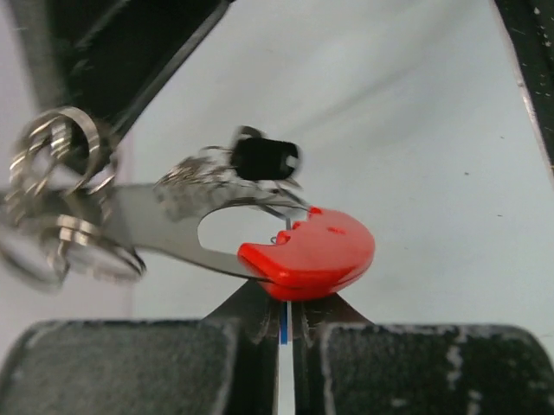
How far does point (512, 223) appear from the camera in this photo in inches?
11.56

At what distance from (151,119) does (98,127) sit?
72.4cm

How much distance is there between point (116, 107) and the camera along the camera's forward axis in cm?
11.4

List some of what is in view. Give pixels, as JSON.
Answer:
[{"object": "red strap", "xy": [312, 255]}, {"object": "black tag", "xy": [265, 158]}, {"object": "flat silvery plate", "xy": [157, 216]}]

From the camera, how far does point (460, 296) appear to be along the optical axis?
1.029ft

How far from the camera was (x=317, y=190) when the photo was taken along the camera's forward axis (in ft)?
1.457

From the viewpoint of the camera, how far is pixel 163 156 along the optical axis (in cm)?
72.7

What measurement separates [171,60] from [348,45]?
367mm

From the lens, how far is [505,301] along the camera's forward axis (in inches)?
11.39

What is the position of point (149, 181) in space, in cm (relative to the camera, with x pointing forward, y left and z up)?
(75.8, 25.5, 5.3)

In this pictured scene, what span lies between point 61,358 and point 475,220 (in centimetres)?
33.9

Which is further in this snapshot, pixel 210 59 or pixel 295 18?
pixel 210 59

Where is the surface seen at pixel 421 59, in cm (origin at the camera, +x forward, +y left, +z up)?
(37.1, -14.7, 15.1)

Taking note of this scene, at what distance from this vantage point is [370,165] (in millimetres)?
396

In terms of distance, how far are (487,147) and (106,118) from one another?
311 mm

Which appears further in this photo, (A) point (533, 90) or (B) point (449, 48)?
(B) point (449, 48)

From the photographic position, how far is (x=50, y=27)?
10.2 centimetres

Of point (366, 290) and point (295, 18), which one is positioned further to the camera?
point (295, 18)
